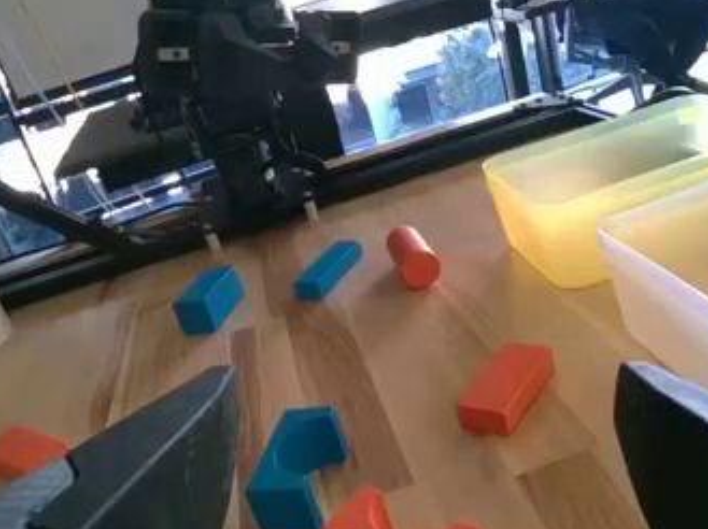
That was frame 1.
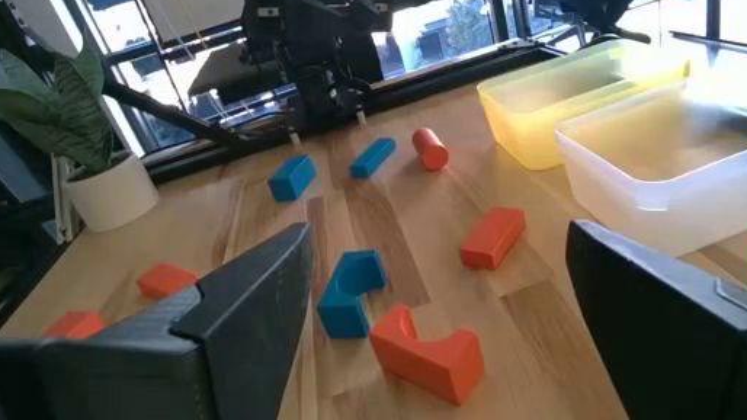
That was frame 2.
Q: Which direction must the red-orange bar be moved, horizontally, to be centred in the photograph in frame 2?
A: Left
